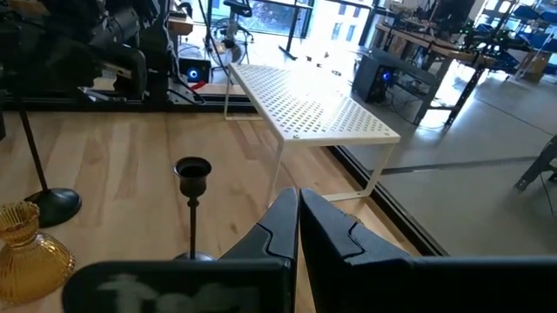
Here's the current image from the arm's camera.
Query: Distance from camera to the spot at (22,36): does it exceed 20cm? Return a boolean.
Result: true
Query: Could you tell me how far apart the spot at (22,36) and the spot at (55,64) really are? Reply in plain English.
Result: The straight-line distance between the spot at (22,36) and the spot at (55,64) is 4.3cm.
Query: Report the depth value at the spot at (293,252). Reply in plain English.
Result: The range from the camera to the spot at (293,252) is 6.1cm.
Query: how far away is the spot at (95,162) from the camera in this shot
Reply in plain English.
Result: The spot at (95,162) appears at a camera distance of 47.3cm.
